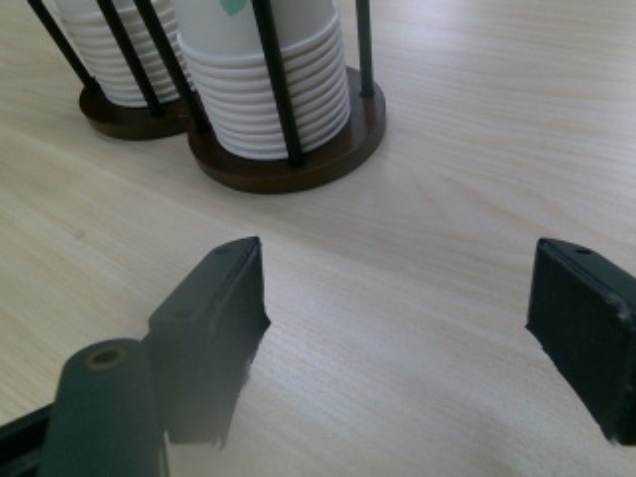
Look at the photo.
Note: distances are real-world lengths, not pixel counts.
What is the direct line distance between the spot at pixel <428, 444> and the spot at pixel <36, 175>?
24.8 centimetres
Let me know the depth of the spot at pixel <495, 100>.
23.3 centimetres
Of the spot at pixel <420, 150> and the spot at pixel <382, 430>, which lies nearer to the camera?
the spot at pixel <382, 430>
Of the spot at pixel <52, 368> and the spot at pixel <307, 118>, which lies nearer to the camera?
the spot at pixel <52, 368>
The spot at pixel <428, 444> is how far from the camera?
12.9 centimetres
